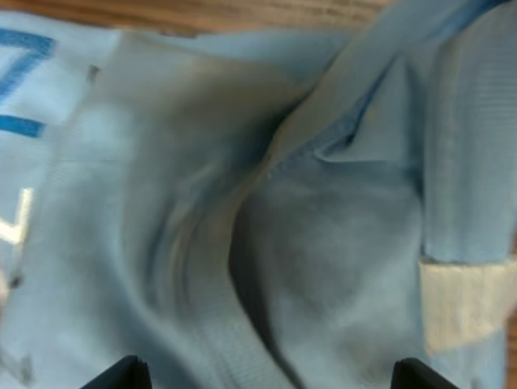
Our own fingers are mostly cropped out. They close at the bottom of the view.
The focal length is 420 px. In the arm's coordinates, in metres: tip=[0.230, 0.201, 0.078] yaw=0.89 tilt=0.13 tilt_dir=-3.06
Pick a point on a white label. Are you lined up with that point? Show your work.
White label: at (469, 299)
Spot straight below the gripper: (286, 252)
Gap right in the picture: about 0.072 m
Gap up in the picture: about -0.018 m
Picture right, in the arm's axes = (cos(yaw), sin(yaw)) = (cos(0.89), sin(0.89)) = (0.629, 0.777)
Picture up, in the arm's axes = (-sin(yaw), cos(yaw)) = (-0.777, 0.629)
Move = gap right * picture right + gap up * picture up = 0.072 * (0.629, 0.777) + (-0.018) * (-0.777, 0.629) = (0.059, 0.045) m
New position = tip + move = (0.230, 0.201) + (0.059, 0.045) = (0.289, 0.246) m
Distance to move = sqrt(0.059^2 + 0.045^2) = 0.074 m
Lined up (within 0.02 m)? 0.074 >= 0.02, so no
